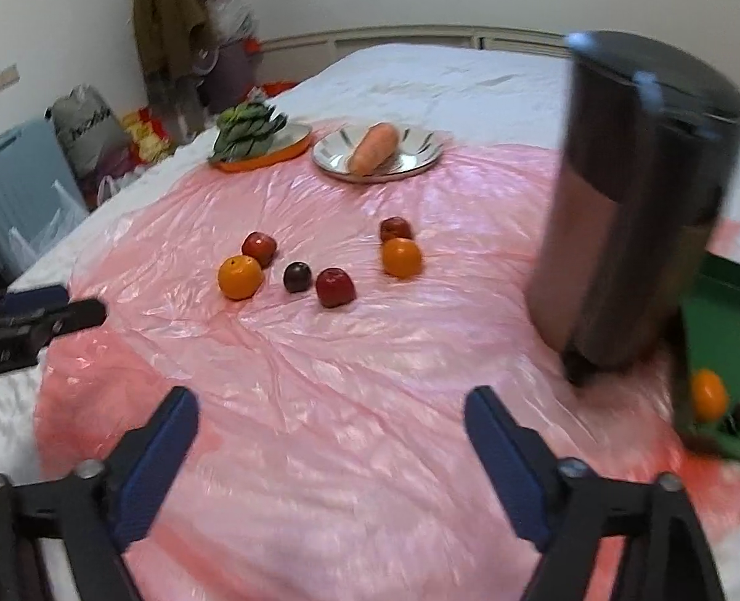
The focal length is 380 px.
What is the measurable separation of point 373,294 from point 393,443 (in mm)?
140

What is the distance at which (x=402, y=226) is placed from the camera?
35.9 cm

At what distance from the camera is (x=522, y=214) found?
1.258ft

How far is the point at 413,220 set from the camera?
0.39m

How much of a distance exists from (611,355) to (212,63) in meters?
2.17

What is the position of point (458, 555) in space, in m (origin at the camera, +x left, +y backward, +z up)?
(-0.049, -0.161, -0.131)

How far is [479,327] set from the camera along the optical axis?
0.29m

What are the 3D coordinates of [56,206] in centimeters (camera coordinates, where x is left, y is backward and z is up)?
(116.8, -103.0, 34.7)

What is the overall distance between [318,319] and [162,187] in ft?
1.36

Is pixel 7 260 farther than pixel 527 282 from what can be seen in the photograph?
Yes

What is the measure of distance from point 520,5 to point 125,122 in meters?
2.00

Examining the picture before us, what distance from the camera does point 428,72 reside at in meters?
0.88

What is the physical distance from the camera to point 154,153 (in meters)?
1.53

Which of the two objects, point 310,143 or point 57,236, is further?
point 57,236

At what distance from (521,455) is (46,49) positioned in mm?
1997

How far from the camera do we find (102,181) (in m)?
1.13

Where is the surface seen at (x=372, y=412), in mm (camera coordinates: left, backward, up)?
(-2, -238, -72)

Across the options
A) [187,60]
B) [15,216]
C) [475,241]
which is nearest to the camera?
[475,241]

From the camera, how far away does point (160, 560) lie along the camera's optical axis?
15.5 cm

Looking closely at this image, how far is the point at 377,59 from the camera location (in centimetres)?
104.5

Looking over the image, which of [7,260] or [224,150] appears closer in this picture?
[224,150]

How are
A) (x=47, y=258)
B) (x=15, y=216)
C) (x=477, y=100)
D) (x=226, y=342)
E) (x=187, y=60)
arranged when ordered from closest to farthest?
(x=226, y=342)
(x=47, y=258)
(x=477, y=100)
(x=15, y=216)
(x=187, y=60)

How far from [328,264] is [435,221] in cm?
12.3
